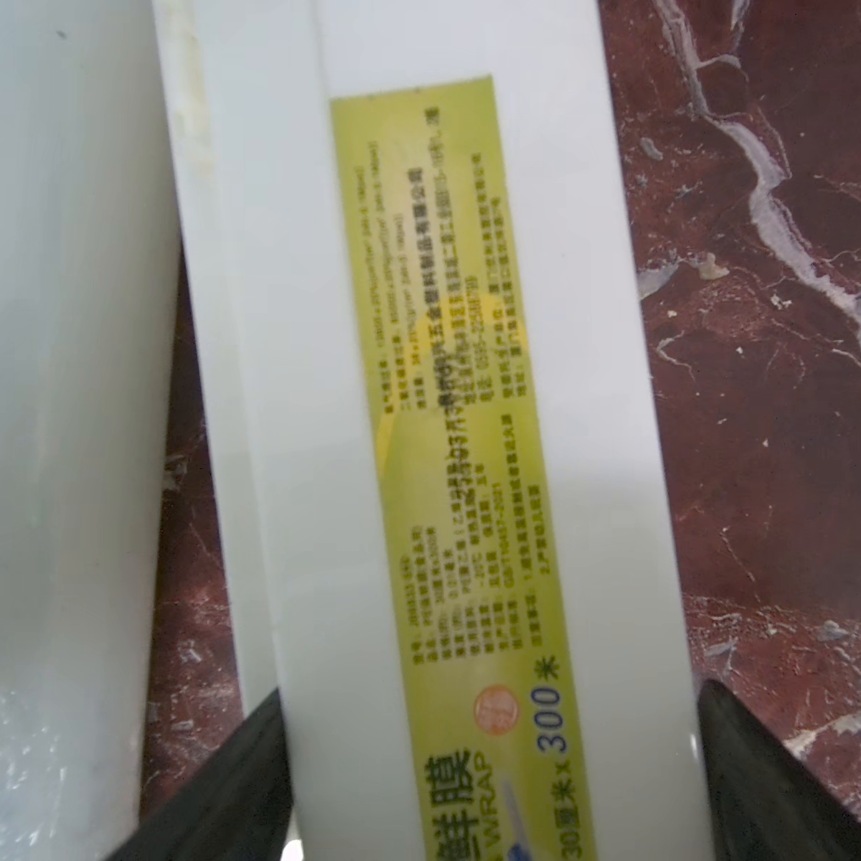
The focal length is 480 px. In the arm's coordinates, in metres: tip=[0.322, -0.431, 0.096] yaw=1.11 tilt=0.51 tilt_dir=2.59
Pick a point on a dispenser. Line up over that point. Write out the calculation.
Dispenser: at (585, 374)
Spot straight below the gripper: (495, 701)
Offset right in the image ≈ 0.014 m
Offset up in the image ≈ 0.058 m
Image right, in the arm's axes = (cos(yaw), sin(yaw)) = (cos(1.11), sin(1.11)) = (0.445, 0.896)
Image up, in the arm's axes = (-sin(yaw), cos(yaw)) = (-0.896, 0.445)
Move = offset right · image right + offset up · image up = 0.014 · (0.445, 0.896) + 0.058 · (-0.896, 0.445) = (-0.046, 0.038) m
Goal = tip + move = (0.322, -0.431) + (-0.046, 0.038) = (0.276, -0.393) m
Distance to move = √((-0.046)² + 0.038²) = 0.060 m
Lined up before the move (within 0.02 m)? 0.060 ≥ 0.02, so no
